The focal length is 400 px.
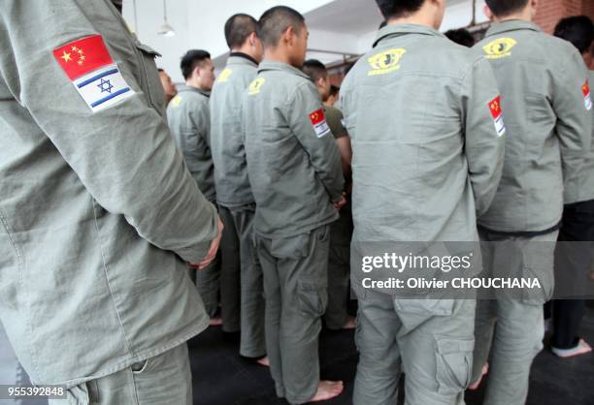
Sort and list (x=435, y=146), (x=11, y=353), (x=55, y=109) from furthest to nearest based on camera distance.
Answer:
1. (x=11, y=353)
2. (x=435, y=146)
3. (x=55, y=109)

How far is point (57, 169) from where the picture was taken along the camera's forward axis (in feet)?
2.31

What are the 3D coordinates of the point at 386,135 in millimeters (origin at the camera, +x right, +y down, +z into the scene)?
(276, -207, 1220)

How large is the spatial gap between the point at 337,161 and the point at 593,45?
5.51ft

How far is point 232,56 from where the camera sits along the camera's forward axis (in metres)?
2.23

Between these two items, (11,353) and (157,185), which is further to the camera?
(11,353)

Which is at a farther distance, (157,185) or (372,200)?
(372,200)

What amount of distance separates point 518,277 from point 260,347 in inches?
55.1

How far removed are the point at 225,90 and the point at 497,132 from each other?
4.57 feet

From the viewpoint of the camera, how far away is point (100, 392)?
750mm

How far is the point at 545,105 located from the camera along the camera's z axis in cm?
138

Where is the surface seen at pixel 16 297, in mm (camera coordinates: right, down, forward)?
(-522, 178, 740)

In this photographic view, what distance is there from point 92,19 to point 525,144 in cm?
137

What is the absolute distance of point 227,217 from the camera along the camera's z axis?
2.38 meters

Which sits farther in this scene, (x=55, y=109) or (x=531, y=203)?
(x=531, y=203)

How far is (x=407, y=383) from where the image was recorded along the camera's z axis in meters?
1.33

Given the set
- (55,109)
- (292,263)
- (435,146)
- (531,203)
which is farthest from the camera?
(292,263)

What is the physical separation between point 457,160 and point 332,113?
1271mm

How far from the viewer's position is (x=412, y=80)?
1.16 metres

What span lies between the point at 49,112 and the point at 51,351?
427 mm

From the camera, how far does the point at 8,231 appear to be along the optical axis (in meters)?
0.71

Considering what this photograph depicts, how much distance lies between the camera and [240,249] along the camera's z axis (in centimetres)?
233

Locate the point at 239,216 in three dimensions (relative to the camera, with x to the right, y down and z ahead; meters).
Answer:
(-0.32, 0.08, 2.18)
